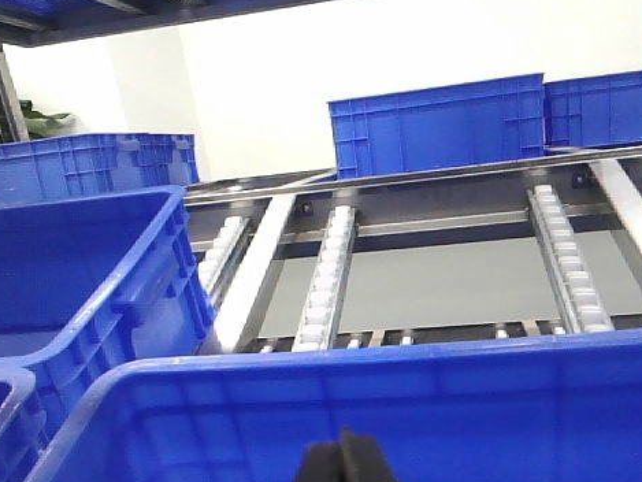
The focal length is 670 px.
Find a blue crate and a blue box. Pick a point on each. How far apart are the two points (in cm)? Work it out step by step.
Blue crate: at (477, 122), depth ≈ 138.6 cm
Blue box: at (593, 468), depth ≈ 43.0 cm
Offset across the image ≈ 49.8 cm
Depth offset = 138.6 - 43.0 = 95.6 cm
Straight-line distance = sqrt(offset across the image^2 + depth offset^2) = sqrt(49.8^2 + 95.6^2) = 107.8 cm
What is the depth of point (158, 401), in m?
0.442
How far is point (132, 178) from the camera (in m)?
1.671
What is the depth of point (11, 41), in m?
1.959
